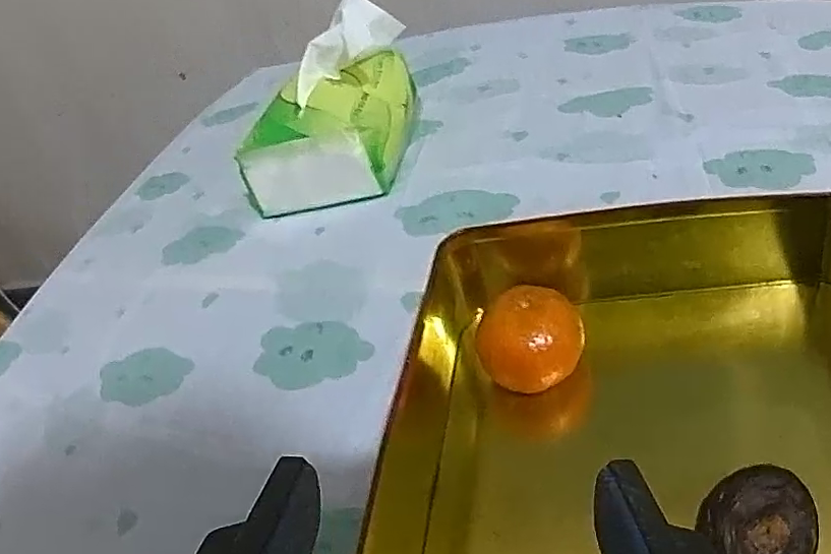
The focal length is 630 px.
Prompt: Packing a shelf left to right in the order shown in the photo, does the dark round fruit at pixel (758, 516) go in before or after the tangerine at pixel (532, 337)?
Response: after

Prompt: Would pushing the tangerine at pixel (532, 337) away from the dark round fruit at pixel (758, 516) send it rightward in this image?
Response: no

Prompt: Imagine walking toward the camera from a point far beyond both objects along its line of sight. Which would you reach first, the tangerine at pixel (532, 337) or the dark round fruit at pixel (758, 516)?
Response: the tangerine

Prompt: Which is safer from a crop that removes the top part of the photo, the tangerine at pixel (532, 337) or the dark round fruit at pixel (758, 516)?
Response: the dark round fruit

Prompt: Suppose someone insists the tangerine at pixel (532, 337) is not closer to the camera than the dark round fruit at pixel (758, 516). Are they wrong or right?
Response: right

